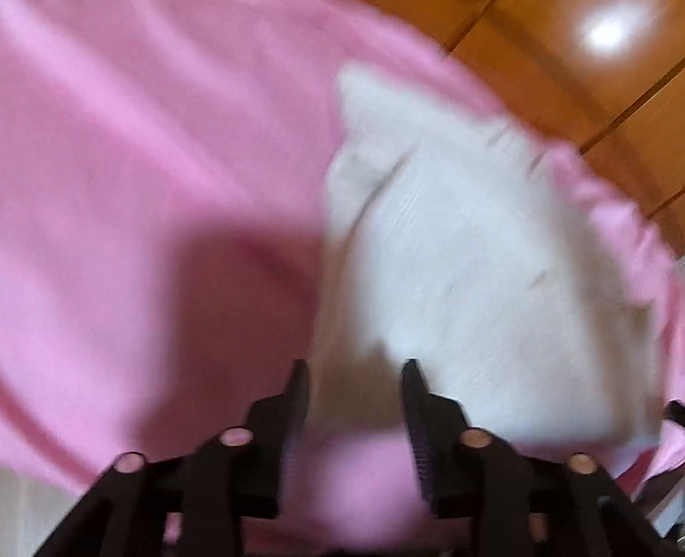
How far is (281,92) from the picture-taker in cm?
26.4

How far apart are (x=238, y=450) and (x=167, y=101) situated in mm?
228

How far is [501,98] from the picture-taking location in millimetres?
581

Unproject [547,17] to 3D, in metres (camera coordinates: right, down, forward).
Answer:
(0.352, -0.455, 0.422)

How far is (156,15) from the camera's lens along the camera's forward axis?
0.237 meters

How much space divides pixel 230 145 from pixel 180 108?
0.049 metres

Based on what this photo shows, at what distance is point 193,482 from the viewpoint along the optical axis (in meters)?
0.063

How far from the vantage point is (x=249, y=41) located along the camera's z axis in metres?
0.281

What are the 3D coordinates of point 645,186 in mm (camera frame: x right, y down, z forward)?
(804, -247, 677)

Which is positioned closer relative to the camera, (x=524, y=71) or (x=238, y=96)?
(x=238, y=96)

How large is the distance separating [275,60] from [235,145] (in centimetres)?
13.3

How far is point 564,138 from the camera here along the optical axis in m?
0.627

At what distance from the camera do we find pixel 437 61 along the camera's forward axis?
1.589 ft

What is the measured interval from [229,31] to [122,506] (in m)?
0.369

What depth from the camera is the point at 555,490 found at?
0.203 feet

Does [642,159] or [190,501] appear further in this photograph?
[642,159]

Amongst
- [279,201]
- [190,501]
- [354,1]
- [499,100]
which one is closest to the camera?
[190,501]

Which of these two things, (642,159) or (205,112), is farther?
(642,159)

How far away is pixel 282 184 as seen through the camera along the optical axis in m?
0.218

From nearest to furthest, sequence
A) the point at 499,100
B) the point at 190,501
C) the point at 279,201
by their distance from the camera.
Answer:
1. the point at 190,501
2. the point at 279,201
3. the point at 499,100

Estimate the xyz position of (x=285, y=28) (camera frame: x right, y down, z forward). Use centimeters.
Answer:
(-6.5, -27.2, 32.0)

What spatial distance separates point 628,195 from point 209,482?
1061 mm

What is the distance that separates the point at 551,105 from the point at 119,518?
0.801 m
